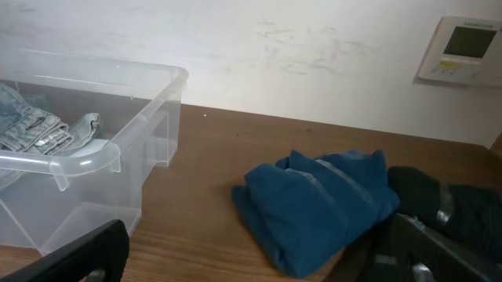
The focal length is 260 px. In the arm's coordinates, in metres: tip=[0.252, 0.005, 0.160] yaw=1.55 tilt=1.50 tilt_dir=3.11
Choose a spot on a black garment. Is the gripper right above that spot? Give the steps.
Black garment: at (473, 226)
Where the gripper would land: below the picture
Offset right in the picture: about 0.306 m
Offset up in the picture: about 0.163 m
Picture right, in the arm's axes = (cos(yaw), sin(yaw)) = (cos(1.55), sin(1.55)) = (0.021, 1.000)
Picture up, in the arm's axes = (-sin(yaw), cos(yaw)) = (-1.000, 0.021)
Move = offset right * picture right + offset up * picture up = 0.306 * (0.021, 1.000) + 0.163 * (-1.000, 0.021) = (-0.157, 0.309) m
New position = tip + move = (0.252, 0.005) + (-0.157, 0.309) = (0.095, 0.314) m
Length of the move = sqrt((-0.157)^2 + 0.309^2) = 0.347 m
Lined up (within 0.02 m)? 0.347 >= 0.02, so no
